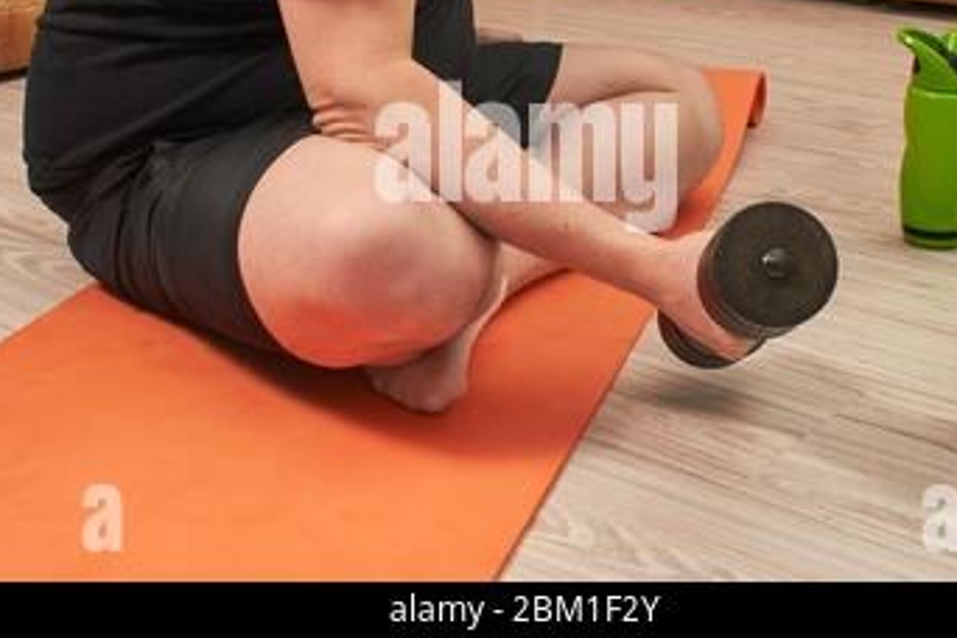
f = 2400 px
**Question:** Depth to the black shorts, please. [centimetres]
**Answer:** 226 cm

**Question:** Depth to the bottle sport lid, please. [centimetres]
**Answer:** 267 cm

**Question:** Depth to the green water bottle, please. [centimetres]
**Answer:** 267 cm

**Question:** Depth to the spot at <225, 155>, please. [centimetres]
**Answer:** 229 cm

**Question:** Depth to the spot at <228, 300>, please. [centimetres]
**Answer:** 227 cm

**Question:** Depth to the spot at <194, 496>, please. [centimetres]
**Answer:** 211 cm

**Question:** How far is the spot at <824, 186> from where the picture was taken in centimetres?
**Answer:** 298 cm

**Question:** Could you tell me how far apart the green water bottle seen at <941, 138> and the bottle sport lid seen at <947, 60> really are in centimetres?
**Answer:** 9 cm

